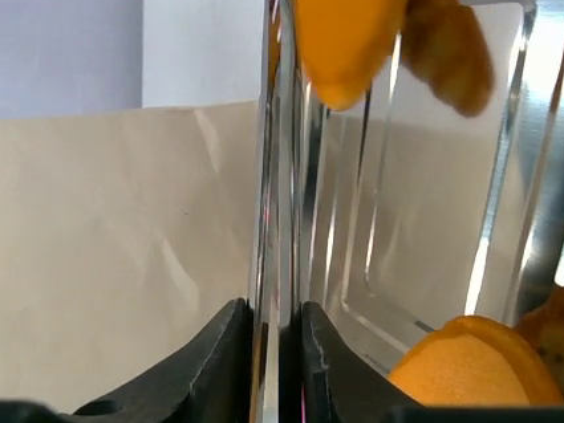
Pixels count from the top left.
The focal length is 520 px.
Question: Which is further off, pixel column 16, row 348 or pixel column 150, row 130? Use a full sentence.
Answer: For pixel column 16, row 348 versus pixel column 150, row 130, the deeper object is pixel column 150, row 130.

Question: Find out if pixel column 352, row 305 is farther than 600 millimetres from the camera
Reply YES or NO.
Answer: NO

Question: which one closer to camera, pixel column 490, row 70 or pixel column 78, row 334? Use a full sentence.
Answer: Of pixel column 490, row 70 and pixel column 78, row 334, the one in front from the camera's view is pixel column 490, row 70.

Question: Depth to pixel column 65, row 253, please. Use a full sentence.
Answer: Pixel column 65, row 253 has a depth from the camera of 340 millimetres.

